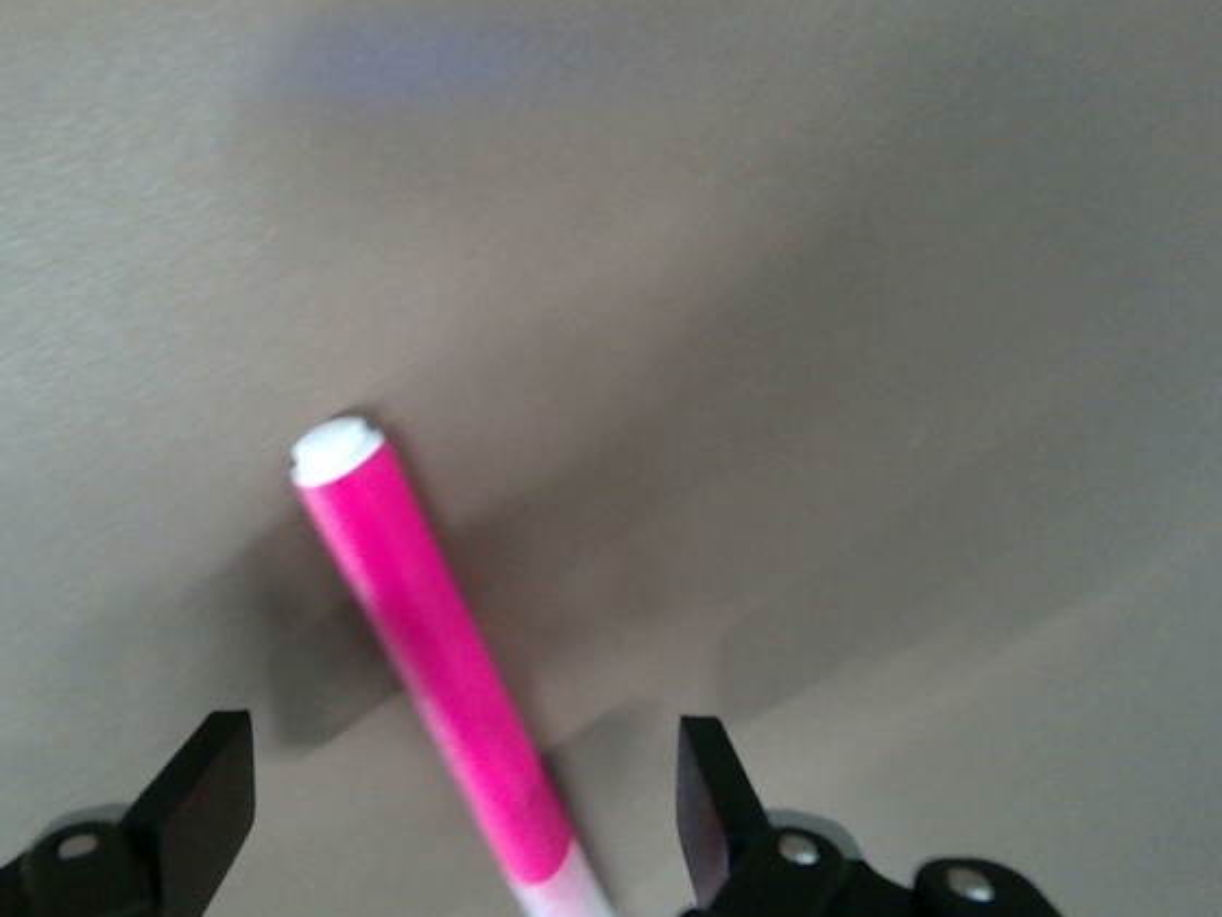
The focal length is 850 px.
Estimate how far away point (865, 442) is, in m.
0.151
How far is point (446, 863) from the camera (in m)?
0.174
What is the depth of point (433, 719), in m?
0.156
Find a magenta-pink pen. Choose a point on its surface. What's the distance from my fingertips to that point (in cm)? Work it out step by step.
Where the fingertips would meet: at (473, 745), depth ≈ 16.4 cm
Magenta-pink pen: at (345, 472), depth ≈ 13.6 cm
Forward = object depth - fingertip depth = 13.6 - 16.4 = -2.8 cm
Right of the fingertips ≈ -1.9 cm
Down from the fingertips ≈ -5.4 cm
Distance = √(forward² + right² + down²) = √((-2.8)² + (-1.9)² + (-5.4)²) = 6.4 cm
